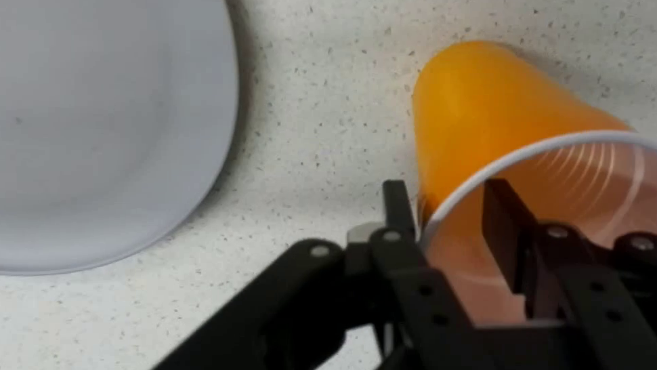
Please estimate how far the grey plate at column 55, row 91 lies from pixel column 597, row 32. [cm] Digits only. 26.1
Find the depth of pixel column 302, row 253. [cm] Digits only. 12.1
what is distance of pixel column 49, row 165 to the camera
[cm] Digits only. 26.9
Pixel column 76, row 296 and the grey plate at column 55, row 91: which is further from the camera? pixel column 76, row 296
